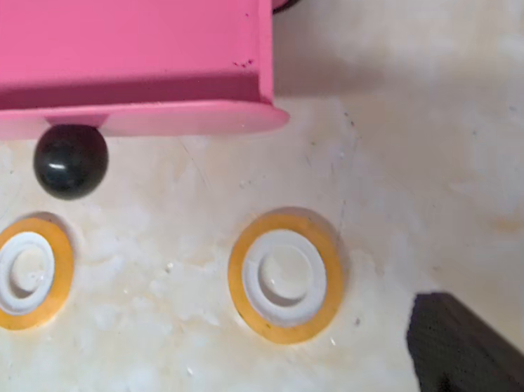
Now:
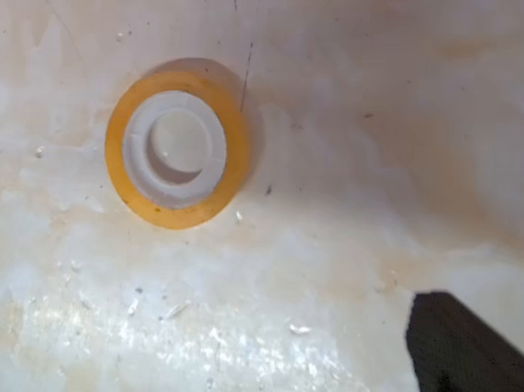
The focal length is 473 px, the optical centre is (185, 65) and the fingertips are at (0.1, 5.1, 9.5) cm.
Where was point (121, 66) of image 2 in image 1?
[242, 207]
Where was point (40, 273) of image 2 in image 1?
[158, 375]
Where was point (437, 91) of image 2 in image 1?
[488, 255]
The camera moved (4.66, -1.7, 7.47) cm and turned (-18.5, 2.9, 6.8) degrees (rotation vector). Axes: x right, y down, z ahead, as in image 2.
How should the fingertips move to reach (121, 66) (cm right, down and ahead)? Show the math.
Match in image 1: (242, 207)
Lens distortion: small
Corrected for the turn = (242, 207) rotated by (18.5, -2.9, -6.8) degrees = (223, 44)
Shift in x = 223 - 121 = 102 px
Pixels from centre = 223 - 185 = 38 px
Depth = (focal length * move right - pixels from centre * move ahead) / shift = (473 * 4.66 - 38 * 7.47) / 102 = (2204.18 - 283.86) / 102 = 1920.32 / 102 = 18.8 cm
Right of the camera = (x - centre x) * depth / focal length = (121 - 185) * 18.8 / 473 = -2.5 cm
Down from the camera = (y - centre y) * depth / focal length = (66 - 65) * 18.8 / 473 = 0.0 cm
From the fingertips = (right, down, depth) - fingertips = (-2.5, 0.0, 18.8) - (0.1, 5.1, 9.5) = (-2.6, -5.1, 9.3) cm
Between the fingers? no
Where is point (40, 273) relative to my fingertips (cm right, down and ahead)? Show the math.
Match in image 1: (158, 375)
Lens distortion: small
Corrected for the turn = (158, 375) rotated by (18.5, -2.9, -6.8) degrees = (163, 192)
Shift in x = 163 - 40 = 123 px
Pixels from centre = 163 - 185 = -22 px
Depth = (focal length * move right - pixels from centre * move ahead) / shift = (473 * 4.66 - (-22) * 7.47) / 123 = (2204.18 - (-164.34)) / 123 = 2368.52 / 123 = 19.3 cm
Right of the camera: about -5.9 cm
Down from the camera: about 7.9 cm
From the fingertips = (right, down, depth) - fingertips = (-5.9, 7.9, 19.3) - (0.1, 5.1, 9.5) = (-6.0, 2.8, 9.8) cm
Between the fingers? no
